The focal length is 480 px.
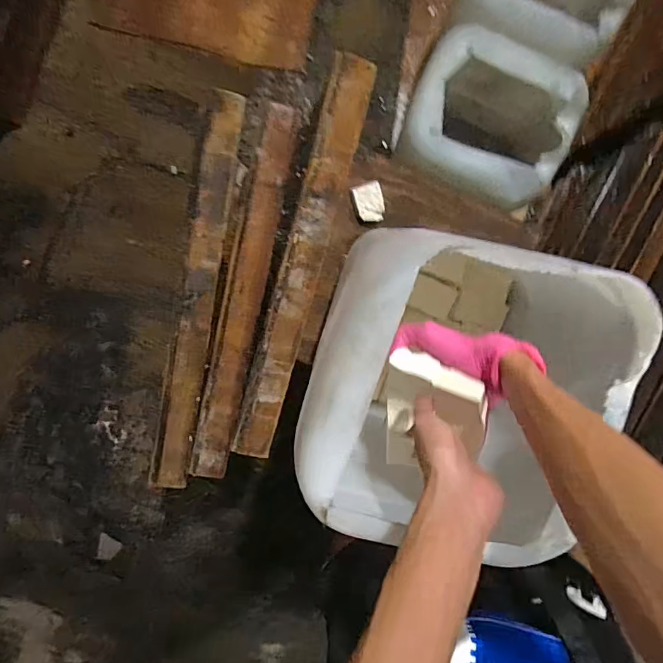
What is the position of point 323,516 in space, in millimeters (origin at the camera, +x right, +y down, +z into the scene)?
(-7, 157, 407)

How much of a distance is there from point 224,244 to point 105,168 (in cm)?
77.0

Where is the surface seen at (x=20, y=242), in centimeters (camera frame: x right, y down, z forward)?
(-79.5, -22.7, 122.5)

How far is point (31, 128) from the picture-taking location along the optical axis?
1.168m

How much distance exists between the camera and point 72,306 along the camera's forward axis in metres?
1.275

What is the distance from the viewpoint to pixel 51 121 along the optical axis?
117.4 centimetres

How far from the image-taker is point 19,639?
134.9 cm

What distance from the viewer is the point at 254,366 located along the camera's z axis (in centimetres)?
67.1

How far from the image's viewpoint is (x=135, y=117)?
1.197 metres

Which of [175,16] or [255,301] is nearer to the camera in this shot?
[255,301]

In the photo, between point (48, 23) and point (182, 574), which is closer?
point (48, 23)

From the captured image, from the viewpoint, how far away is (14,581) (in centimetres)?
132.7

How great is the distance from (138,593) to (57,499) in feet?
1.164

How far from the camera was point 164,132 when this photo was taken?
47.94 inches

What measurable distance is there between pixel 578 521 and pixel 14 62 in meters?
1.386

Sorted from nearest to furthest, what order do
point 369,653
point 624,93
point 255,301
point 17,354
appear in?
point 369,653 → point 255,301 → point 624,93 → point 17,354

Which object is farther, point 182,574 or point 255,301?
point 182,574

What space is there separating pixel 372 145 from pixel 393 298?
87.4cm

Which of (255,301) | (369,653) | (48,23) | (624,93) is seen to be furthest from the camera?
(48,23)

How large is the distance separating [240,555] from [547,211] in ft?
3.878

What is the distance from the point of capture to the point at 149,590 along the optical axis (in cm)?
136.7

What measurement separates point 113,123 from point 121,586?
1.257 m

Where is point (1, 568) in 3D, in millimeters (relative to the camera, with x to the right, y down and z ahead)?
(-910, 654, 1321)
